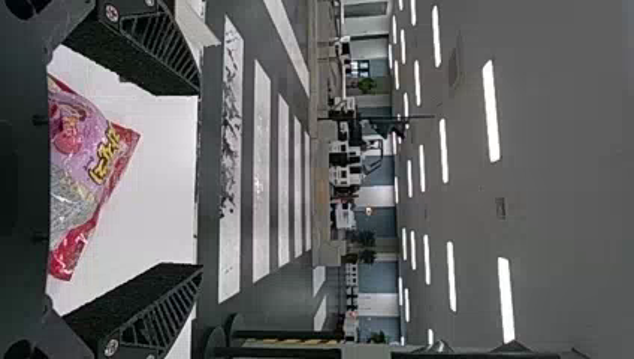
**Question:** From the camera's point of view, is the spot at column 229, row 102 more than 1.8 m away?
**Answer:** Yes.

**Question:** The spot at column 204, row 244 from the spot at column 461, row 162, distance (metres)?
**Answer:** 4.53

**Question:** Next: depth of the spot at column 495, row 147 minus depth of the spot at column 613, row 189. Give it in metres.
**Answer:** 1.79

